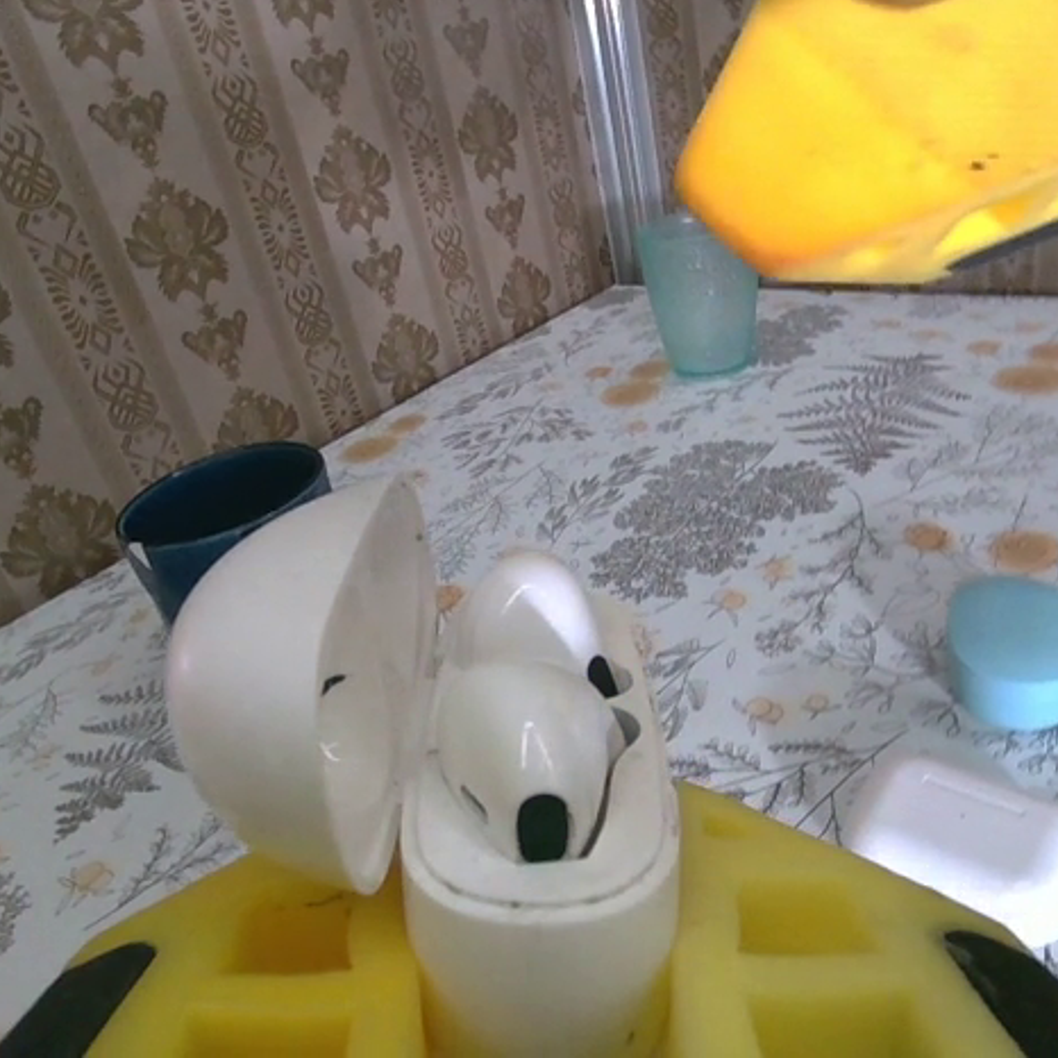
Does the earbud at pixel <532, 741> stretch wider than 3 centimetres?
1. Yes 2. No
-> 2
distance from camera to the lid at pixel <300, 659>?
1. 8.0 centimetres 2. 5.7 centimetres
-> 2
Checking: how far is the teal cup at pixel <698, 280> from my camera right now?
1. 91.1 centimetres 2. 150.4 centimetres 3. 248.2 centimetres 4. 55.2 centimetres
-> 4
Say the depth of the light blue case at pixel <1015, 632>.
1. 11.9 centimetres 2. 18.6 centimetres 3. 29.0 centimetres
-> 3
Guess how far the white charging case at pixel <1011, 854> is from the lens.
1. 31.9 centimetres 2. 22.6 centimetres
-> 2
